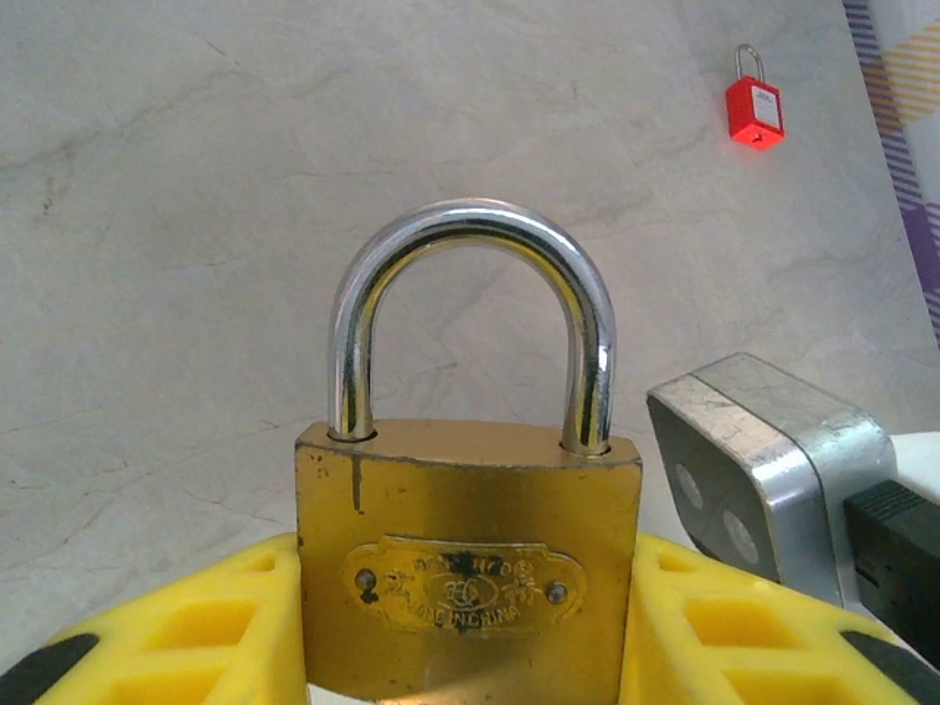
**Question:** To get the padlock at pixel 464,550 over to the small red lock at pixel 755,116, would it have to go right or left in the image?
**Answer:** Right.

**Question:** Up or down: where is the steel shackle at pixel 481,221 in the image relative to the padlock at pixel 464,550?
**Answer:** Up.

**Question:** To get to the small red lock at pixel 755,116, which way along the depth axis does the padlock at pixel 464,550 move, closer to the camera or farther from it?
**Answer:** Farther.

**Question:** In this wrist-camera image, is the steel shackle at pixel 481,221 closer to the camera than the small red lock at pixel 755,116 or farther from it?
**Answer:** Closer.

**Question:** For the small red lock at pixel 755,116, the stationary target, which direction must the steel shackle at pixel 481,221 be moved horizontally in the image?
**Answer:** Right.

